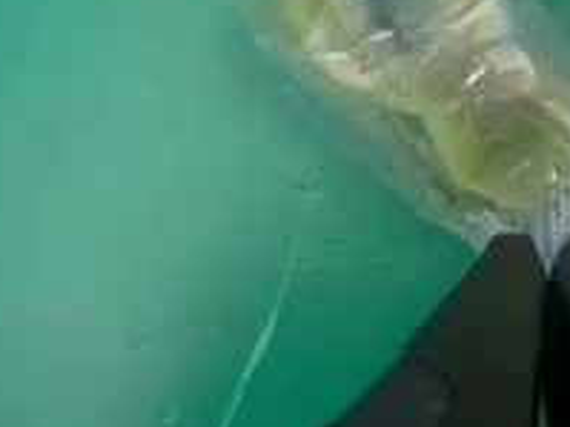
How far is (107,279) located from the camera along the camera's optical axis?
116 mm

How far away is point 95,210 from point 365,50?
0.038 metres

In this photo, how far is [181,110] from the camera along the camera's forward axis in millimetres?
120

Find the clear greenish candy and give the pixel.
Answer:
(431, 64)

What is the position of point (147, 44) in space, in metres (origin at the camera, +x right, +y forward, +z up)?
(-0.017, 0.121, 0.022)

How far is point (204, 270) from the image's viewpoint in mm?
117

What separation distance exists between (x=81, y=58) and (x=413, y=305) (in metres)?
0.052

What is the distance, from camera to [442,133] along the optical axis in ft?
0.373

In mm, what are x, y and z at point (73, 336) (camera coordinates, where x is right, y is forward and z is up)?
(-24, 115, -14)

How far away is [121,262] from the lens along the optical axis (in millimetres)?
117

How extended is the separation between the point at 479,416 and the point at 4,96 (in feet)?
0.257

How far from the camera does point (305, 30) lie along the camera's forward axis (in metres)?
0.119

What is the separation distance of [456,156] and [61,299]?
5.0cm

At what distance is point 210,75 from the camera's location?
121 mm

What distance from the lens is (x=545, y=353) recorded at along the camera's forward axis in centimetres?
8.5
